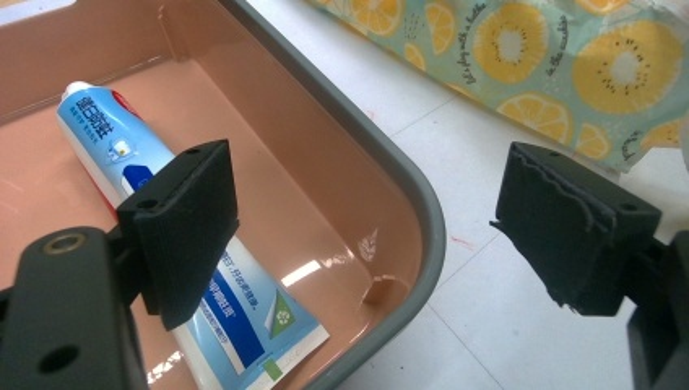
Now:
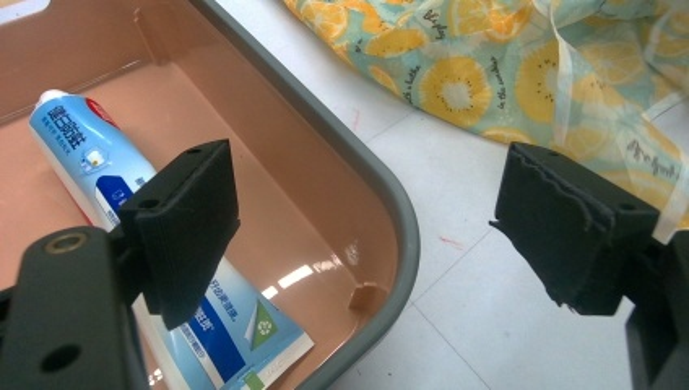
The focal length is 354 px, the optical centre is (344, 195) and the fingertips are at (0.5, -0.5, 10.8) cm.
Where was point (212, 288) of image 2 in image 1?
[234, 277]
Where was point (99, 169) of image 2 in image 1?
[126, 159]
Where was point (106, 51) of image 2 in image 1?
[128, 46]
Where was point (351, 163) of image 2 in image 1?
[376, 157]
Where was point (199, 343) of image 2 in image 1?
[221, 329]
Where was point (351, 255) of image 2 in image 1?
[365, 251]
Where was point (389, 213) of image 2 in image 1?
[413, 207]
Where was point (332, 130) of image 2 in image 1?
[357, 125]
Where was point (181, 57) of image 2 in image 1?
[201, 55]
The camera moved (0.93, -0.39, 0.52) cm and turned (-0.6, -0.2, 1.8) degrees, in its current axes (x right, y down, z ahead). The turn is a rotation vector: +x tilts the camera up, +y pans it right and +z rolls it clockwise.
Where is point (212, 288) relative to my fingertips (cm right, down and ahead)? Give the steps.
Match in image 1: (234, 277)
Lens distortion: small
Without the rotation = (234, 277) rotated by (0.6, 0.2, -1.8) degrees = (238, 276)
Parallax in x = 238 - 212 = 26 px
Pixels from centre = 238 - 344 = -106 px
Depth = (focal length * move right - pixels from centre * move ahead) / parallax = (354 * 0.93 - (-106) * 0.52) / 26 = (329.22 - (-55.12)) / 26 = 384.34 / 26 = 14.8 cm
Right of the camera = (x - centre x) * depth / focal length = (212 - 344) * 14.8 / 354 = -5.5 cm
Down from the camera = (y - centre y) * depth / focal length = (288 - 195) * 14.8 / 354 = 3.9 cm
From the fingertips = (right, down, depth) - fingertips = (-5.5, 3.9, 14.8) - (0.5, -0.5, 10.8) = (-6.0, 4.4, 4.0) cm
Between the fingers? no
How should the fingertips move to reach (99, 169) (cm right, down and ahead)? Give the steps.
Match in image 1: (126, 159)
Lens distortion: small
Without the rotation = (126, 159) rotated by (0.6, 0.2, -1.8) degrees = (126, 162)
Parallax in x = 126 - 99 = 27 px
Pixels from centre = 126 - 344 = -218 px
Depth = (focal length * move right - pixels from centre * move ahead) / parallax = (354 * 0.93 - (-218) * 0.52) / 27 = (329.22 - (-113.36)) / 27 = 442.58 / 27 = 16.4 cm
Right of the camera = (x - centre x) * depth / focal length = (99 - 344) * 16.4 / 354 = -11.4 cm
Down from the camera = (y - centre y) * depth / focal length = (169 - 195) * 16.4 / 354 = -1.2 cm
From the fingertips = (right, down, depth) - fingertips = (-11.4, -1.2, 16.4) - (0.5, -0.5, 10.8) = (-11.9, -0.7, 5.6) cm
Between the fingers? no
